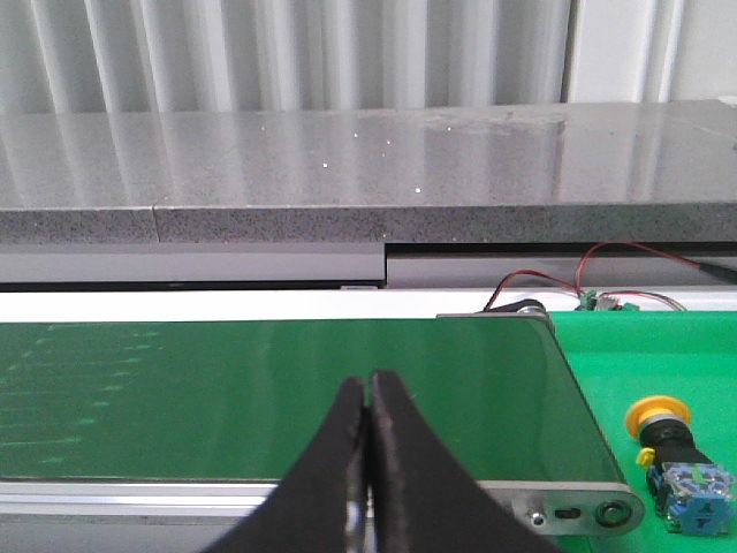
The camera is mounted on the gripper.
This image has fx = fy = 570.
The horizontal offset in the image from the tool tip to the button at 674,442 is 17.8 centimeters to the right.
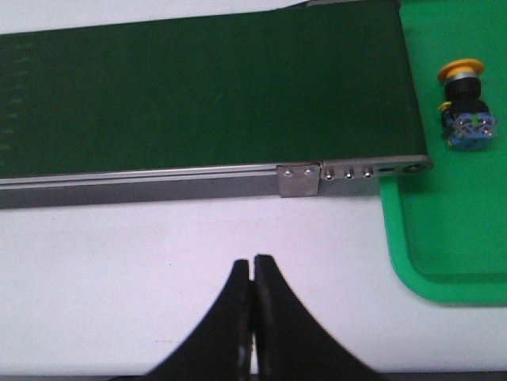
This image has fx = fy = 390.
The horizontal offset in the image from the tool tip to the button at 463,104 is 17.7 centimeters to the right.
